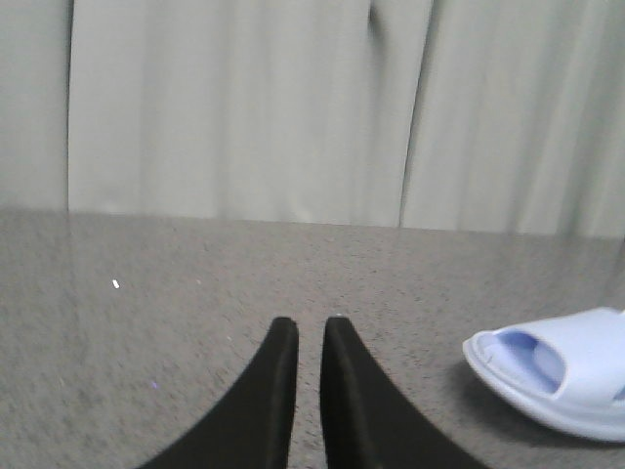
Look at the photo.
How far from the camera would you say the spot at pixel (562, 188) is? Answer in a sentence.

Measured from the camera, the spot at pixel (562, 188) is 73.4 cm away.

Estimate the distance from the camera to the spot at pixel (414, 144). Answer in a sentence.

Measured from the camera, the spot at pixel (414, 144) is 66.6 cm away.

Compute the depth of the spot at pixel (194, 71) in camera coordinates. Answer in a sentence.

From the viewpoint of this photo, the spot at pixel (194, 71) is 57.9 cm away.

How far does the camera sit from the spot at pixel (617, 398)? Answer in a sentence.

The spot at pixel (617, 398) appears at a camera distance of 28.9 cm.

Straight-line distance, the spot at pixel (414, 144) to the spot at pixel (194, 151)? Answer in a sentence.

Measured point to point, the spot at pixel (414, 144) and the spot at pixel (194, 151) are 29.6 cm apart.

